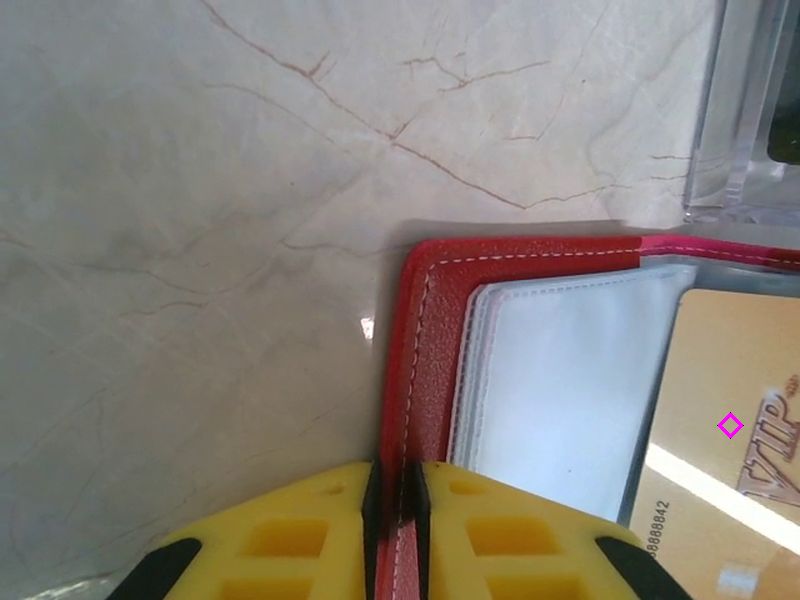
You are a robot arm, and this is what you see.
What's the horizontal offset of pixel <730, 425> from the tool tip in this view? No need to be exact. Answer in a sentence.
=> Seen from the wrist camera, pixel <730, 425> is offset from the fingertips by 79 millimetres right.
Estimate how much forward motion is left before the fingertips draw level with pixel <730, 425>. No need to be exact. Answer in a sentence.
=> In the gripper's forward direction, the gap from the tips to pixel <730, 425> measures 22 millimetres.
